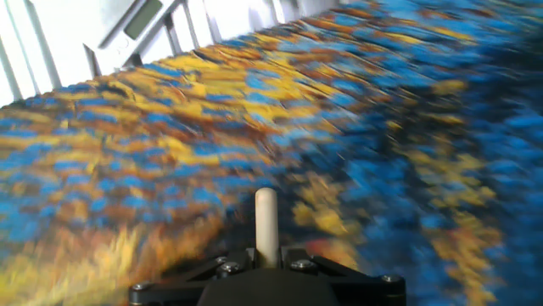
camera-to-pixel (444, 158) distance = 0.38 m
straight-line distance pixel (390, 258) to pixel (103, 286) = 0.29 m
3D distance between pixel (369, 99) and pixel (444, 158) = 0.10 m
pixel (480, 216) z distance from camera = 0.39 m
